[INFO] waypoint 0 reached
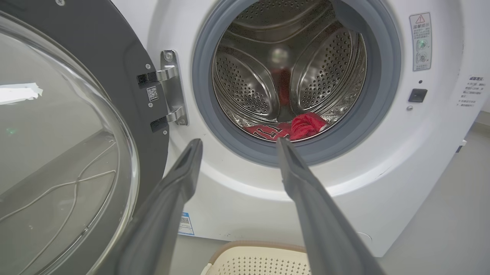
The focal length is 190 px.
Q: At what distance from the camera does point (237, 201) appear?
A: About 45.6 cm.
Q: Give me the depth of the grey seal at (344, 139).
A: About 35.5 cm.
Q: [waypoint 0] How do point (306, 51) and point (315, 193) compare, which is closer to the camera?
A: Point (315, 193).
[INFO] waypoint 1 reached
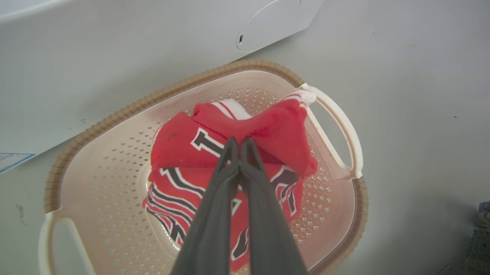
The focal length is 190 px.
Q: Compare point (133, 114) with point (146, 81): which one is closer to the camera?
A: Point (133, 114).
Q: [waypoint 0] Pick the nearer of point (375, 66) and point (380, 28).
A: Point (380, 28).
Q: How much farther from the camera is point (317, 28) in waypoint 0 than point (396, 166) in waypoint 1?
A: 24.8 cm.
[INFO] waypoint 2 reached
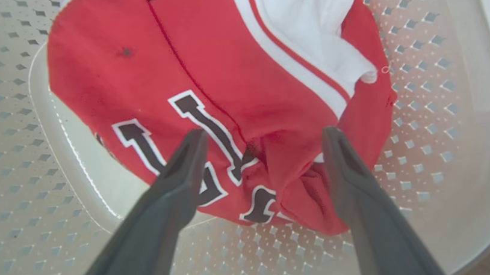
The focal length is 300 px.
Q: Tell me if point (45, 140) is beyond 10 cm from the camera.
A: Yes.
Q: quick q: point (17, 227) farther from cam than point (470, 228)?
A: Yes.
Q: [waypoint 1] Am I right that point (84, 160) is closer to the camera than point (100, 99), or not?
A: Yes.
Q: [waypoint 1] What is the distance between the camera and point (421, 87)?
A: About 38.1 cm.
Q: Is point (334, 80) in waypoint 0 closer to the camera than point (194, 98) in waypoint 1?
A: No.
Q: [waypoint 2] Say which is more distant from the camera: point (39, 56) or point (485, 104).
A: Point (39, 56).
